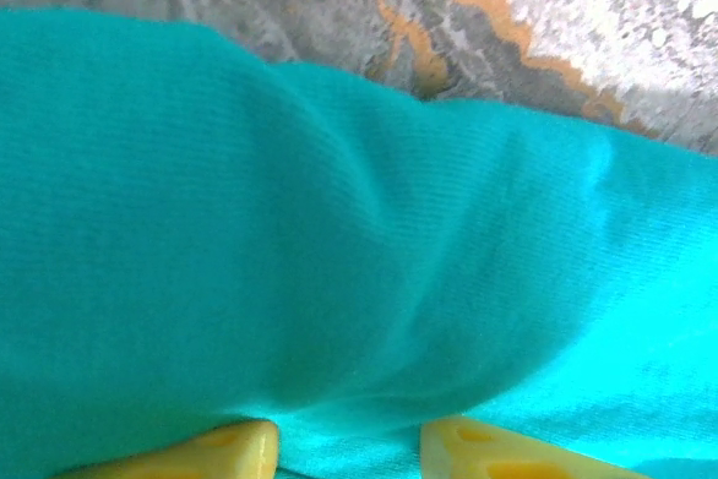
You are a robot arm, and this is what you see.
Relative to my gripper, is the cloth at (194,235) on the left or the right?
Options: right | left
left

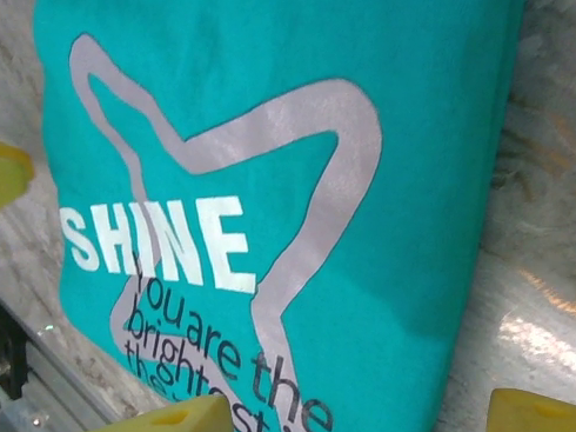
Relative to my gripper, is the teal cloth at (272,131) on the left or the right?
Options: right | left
left

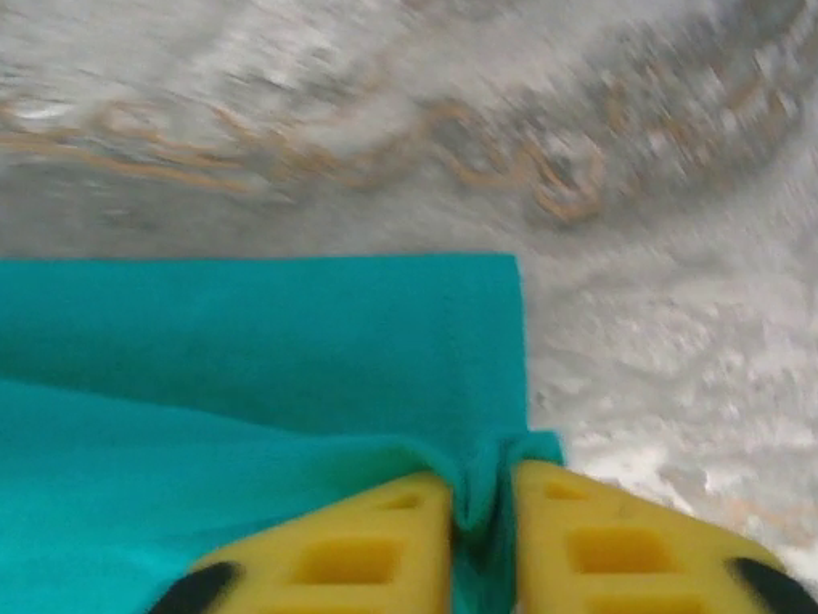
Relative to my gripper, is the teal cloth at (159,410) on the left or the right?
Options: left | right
left

